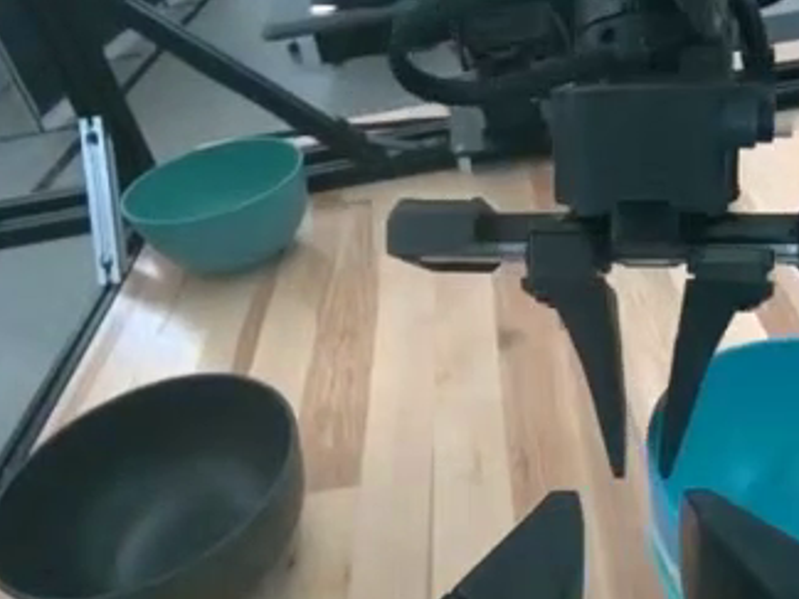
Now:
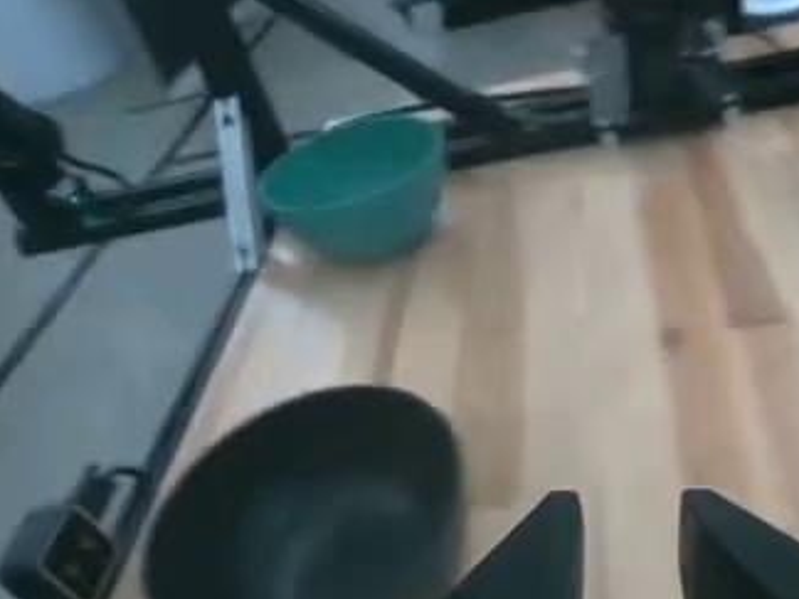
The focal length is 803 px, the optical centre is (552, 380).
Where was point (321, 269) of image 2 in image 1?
[186, 283]
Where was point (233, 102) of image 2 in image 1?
[97, 121]
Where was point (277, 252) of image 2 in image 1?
[141, 266]
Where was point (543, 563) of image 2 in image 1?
on the gripper
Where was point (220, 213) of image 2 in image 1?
[85, 230]
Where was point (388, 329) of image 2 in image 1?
[246, 333]
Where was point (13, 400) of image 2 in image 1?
out of view
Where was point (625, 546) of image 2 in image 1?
[453, 514]
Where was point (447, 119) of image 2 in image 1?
[313, 144]
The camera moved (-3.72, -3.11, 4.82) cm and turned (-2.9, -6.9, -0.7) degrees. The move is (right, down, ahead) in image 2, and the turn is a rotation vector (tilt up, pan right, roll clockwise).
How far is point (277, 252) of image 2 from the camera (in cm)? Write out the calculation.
In image 1: (141, 266)
Lens distortion: small
With the camera's turn undone = (141, 266) rotated by (2.9, 6.9, 0.7) degrees = (255, 227)
Shift in y = 227 − 252 = -25 px
Pixels from centre = 227 − 380 = -153 px
Depth = (focal length × move down − pixels from centre × move ahead) / shift = (803 × (-3.11) − (-153) × 4.82) / (-25) = (-2497.33 − (-737.46)) / (-25) = -1759.87 / (-25) = 70.4 cm
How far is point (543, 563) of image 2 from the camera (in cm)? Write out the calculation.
In image 1: it moves with the camera, so can't triangulate
Depth ≈ 8.1 cm
